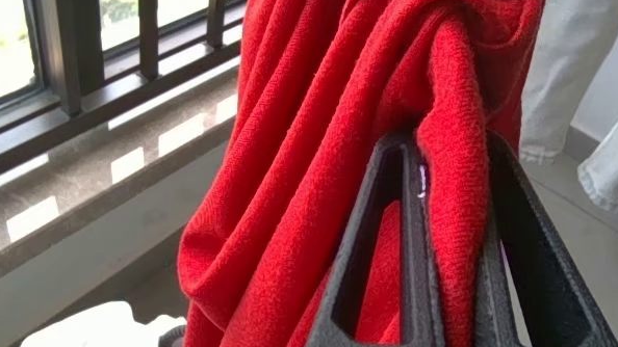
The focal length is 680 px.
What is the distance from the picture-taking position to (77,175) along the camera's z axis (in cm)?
93.5

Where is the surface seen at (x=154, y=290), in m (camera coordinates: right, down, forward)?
(-0.245, 0.189, 1.128)

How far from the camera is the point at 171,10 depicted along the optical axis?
1.050m

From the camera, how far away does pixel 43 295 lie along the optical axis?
3.104ft

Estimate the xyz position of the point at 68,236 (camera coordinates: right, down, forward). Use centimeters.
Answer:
(-30.7, 8.1, 91.1)

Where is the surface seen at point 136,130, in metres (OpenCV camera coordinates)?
(-0.245, -0.063, 1.015)

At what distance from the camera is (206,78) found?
1097mm

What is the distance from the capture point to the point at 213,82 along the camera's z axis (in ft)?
3.676

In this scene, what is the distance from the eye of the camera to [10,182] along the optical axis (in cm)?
90.5

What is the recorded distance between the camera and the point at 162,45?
1.046m

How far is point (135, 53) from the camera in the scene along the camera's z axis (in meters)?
1.016

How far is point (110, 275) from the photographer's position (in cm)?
105.2
